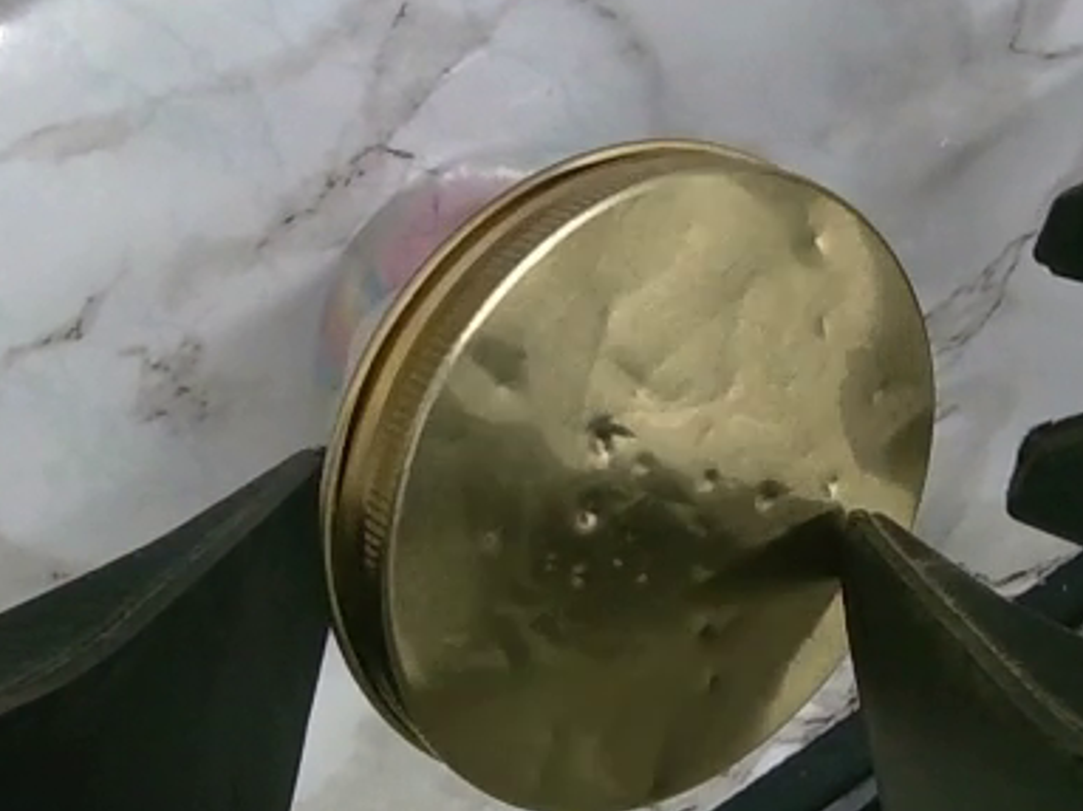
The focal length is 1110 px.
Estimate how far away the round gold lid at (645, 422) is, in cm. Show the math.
Physical span ≈ 7.7 cm
Opposite edges: (466, 775), (774, 171)
Span in pixels = √((774 − 466)² + (775 − 171)²) = 678 px
Depth = focal length × physical span ÷ span in pixels = 1110 × 7.7 ÷ 678 = 12.6 cm
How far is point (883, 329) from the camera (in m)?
0.140
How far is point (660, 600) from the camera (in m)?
0.132
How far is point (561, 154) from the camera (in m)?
0.199
